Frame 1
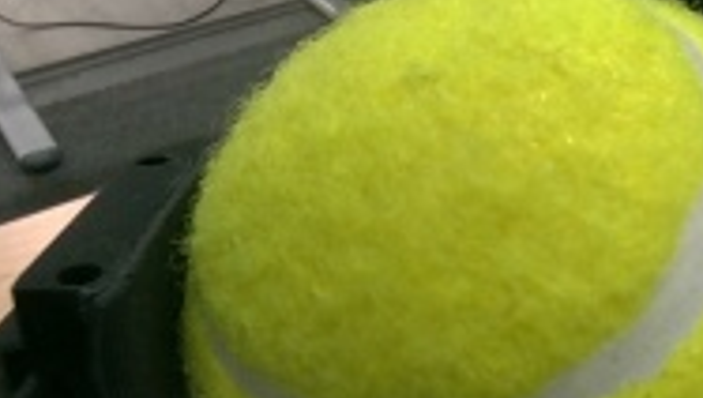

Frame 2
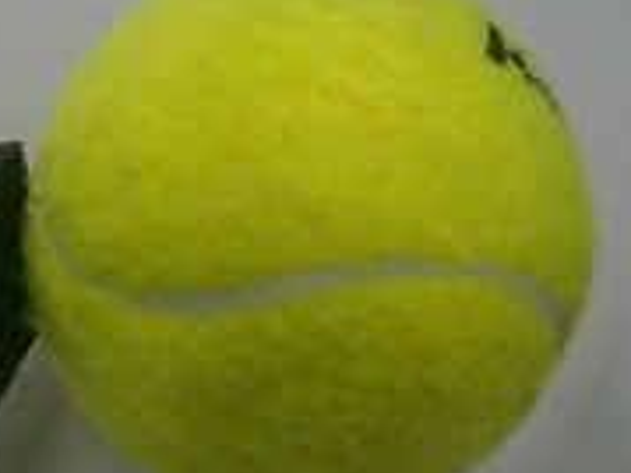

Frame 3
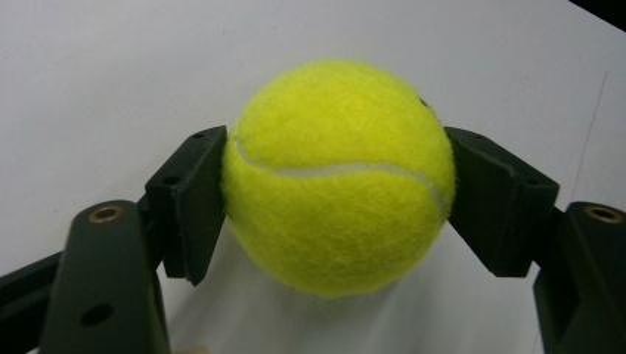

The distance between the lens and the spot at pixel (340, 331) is 111 millimetres.
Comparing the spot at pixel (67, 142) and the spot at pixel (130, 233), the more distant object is the spot at pixel (67, 142).
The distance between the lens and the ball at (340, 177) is 74 millimetres.
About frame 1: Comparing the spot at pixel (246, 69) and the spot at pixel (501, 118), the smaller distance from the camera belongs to the spot at pixel (501, 118).
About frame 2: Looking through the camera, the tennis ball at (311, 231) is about 64 millimetres away.
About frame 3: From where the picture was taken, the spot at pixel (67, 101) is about 127 millimetres away.
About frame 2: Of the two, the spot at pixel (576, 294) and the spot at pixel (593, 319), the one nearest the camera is the spot at pixel (576, 294).
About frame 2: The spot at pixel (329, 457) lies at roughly 70 millimetres from the camera.
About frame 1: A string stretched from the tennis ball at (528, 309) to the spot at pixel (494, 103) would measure 16 millimetres.
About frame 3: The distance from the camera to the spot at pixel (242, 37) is 162 millimetres.
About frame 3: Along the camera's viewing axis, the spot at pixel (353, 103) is 79 millimetres out.
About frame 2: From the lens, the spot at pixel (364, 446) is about 70 millimetres away.
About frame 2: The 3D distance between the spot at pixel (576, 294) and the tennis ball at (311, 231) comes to 31 millimetres.
